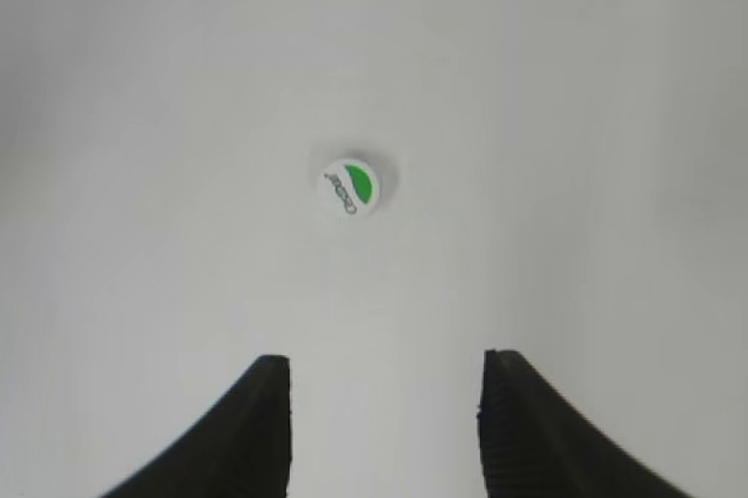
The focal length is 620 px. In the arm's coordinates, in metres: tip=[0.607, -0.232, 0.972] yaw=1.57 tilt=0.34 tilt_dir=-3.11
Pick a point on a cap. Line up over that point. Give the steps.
Cap: pixel (352, 187)
Going straight down, the gripper lands at: (385, 288)
Gap right in the picture ≈ -0.015 m
Gap up in the picture ≈ 0.048 m
Picture right, in the arm's axes = (cos(yaw), sin(yaw)) = (cos(1.57), sin(1.57)) = (0.001, 1.000)
Picture up, in the arm's axes = (-sin(yaw), cos(yaw)) = (-1.000, 0.001)
Move = gap right * picture right + gap up * picture up = -0.015 * (0.001, 1.000) + 0.048 * (-1.000, 0.001) = (-0.048, -0.015) m
Target = tip + move = (0.607, -0.232) + (-0.048, -0.015) = (0.559, -0.247) m
Distance to move = sqrt((-0.048)^2 + (-0.015)^2) = 0.050 m
Already lined up (within 0.02 m)? 0.050 >= 0.02, so no
